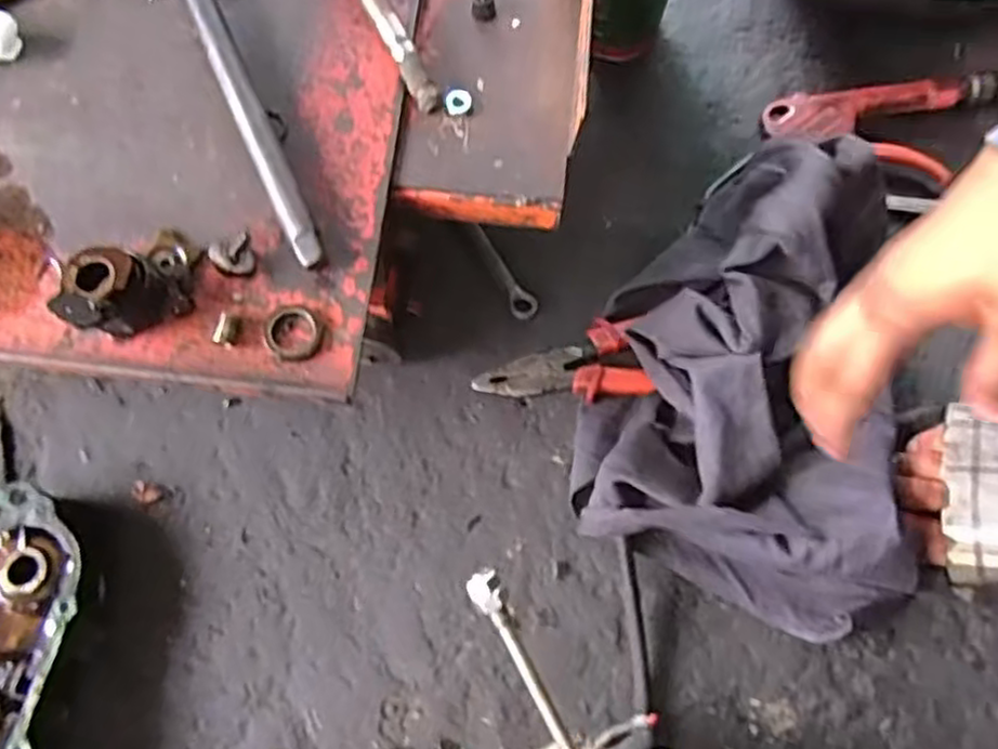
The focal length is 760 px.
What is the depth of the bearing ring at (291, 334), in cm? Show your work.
Opposite edges: (263, 334), (326, 334)
Actual size ≈ 2.9 cm
Size in the image = 326 - 263 = 63 px
Depth = focal length · actual size / size in the image = 760 · 2.9 / 63 = 35.0 cm
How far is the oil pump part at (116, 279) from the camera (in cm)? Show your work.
Opposite edges: (48, 304), (197, 274)
Actual size ≈ 7.0 cm
Size in the image = √((197 - 48)² + (304 - 274)²) = 152 px
Depth = focal length · actual size / size in the image = 760 · 7.0 / 152 = 35.0 cm
